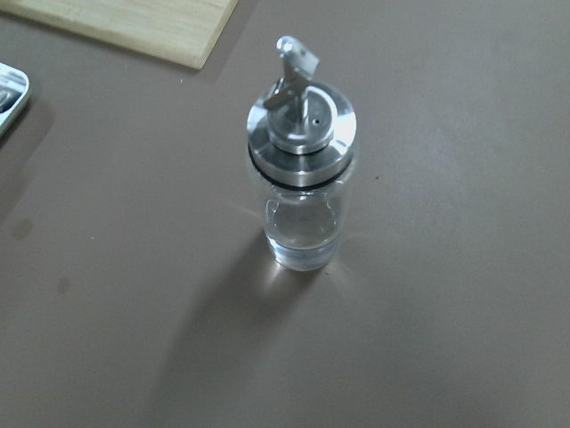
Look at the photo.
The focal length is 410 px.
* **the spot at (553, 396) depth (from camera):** 293 millimeters
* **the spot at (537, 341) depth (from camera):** 306 millimeters
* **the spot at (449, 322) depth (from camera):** 312 millimeters
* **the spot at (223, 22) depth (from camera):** 412 millimeters
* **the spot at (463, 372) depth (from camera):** 300 millimeters
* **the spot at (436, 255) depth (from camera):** 329 millimeters
